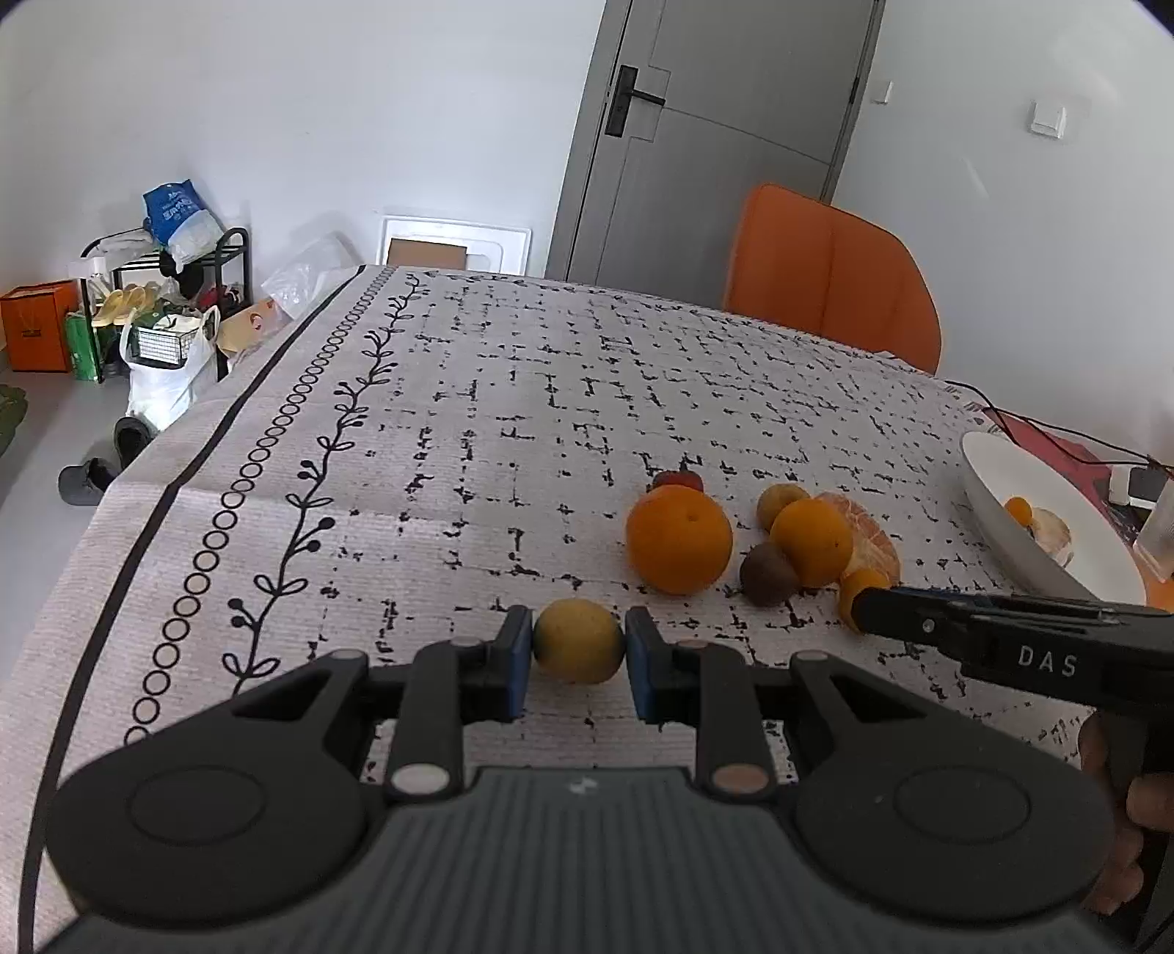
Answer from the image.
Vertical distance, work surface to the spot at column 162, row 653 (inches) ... 0.0
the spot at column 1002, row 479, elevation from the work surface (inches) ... 0.6
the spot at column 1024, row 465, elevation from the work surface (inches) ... 1.2
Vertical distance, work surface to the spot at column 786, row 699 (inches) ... 2.9
